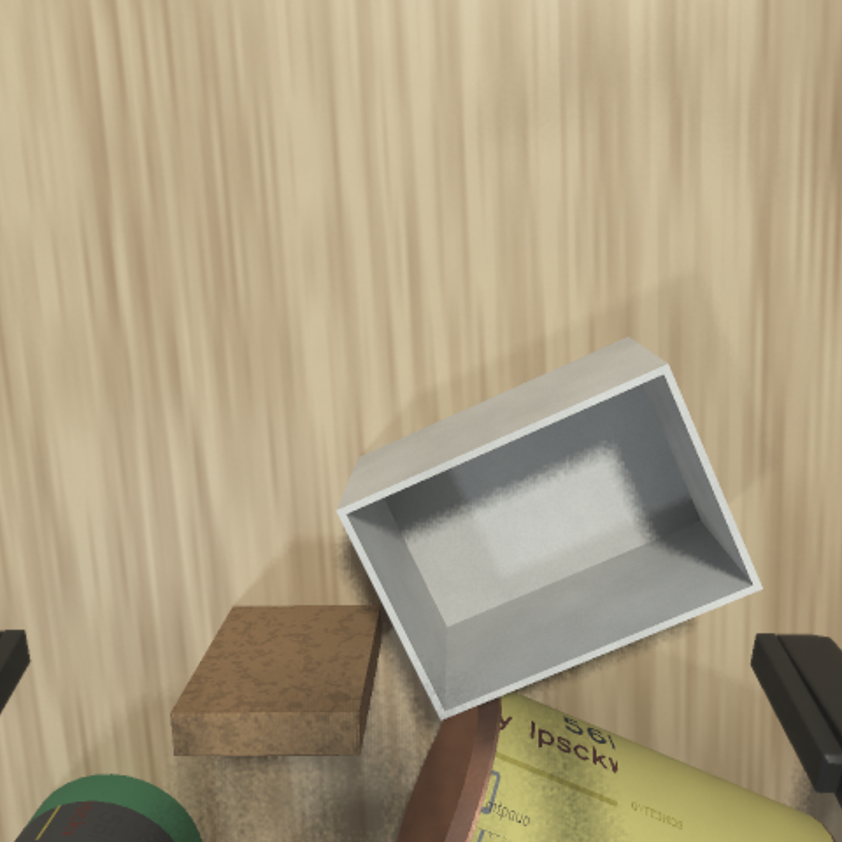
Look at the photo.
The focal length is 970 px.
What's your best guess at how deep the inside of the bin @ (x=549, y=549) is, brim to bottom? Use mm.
52 millimeters

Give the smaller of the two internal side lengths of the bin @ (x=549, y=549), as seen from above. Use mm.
57 millimeters

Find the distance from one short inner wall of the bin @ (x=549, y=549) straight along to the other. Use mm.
83 millimeters

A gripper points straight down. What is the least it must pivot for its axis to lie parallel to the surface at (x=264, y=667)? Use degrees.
0 deg

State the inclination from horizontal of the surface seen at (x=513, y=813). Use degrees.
40 deg

